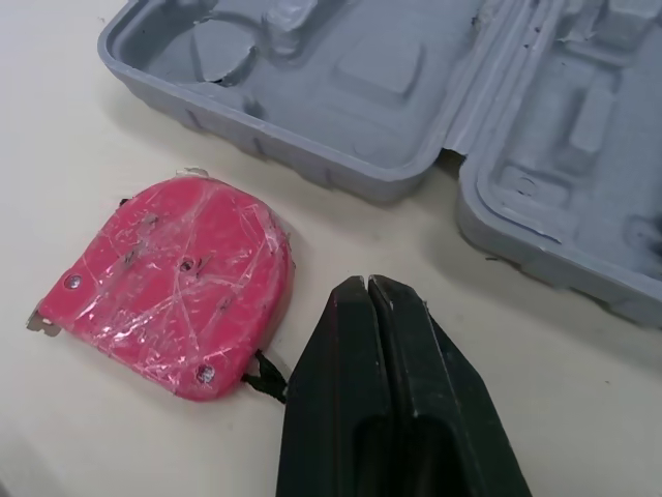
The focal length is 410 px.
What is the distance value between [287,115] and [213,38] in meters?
0.047

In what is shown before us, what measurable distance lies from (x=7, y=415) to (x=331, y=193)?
0.363ft

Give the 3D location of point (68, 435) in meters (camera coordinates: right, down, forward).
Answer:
(-0.071, 0.050, 0.108)

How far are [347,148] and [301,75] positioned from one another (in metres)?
0.036

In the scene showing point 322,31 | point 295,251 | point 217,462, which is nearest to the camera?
point 217,462

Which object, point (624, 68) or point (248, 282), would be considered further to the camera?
point (624, 68)

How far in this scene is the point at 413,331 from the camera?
0.069 meters

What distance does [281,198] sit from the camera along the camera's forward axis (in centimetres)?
13.2

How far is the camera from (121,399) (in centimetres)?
11.1

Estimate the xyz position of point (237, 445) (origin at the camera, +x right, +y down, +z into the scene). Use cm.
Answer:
(-2.5, 5.1, 10.6)

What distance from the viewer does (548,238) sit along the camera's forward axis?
100 millimetres

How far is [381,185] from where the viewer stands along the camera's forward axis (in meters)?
0.112

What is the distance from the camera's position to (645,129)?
13.0 centimetres

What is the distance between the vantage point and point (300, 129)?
0.138m

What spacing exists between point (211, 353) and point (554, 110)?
13.0cm

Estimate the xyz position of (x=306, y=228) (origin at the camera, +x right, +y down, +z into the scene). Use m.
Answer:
(-0.008, -0.007, 0.128)

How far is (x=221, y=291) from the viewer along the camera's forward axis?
10.7 cm

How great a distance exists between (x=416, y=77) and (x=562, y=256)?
7.8 cm

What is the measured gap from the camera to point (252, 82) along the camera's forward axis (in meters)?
0.146

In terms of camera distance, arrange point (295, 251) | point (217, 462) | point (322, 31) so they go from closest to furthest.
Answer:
point (217, 462), point (295, 251), point (322, 31)

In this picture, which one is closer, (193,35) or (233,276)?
(233,276)

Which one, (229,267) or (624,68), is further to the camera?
(624,68)

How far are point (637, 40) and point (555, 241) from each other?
0.091m
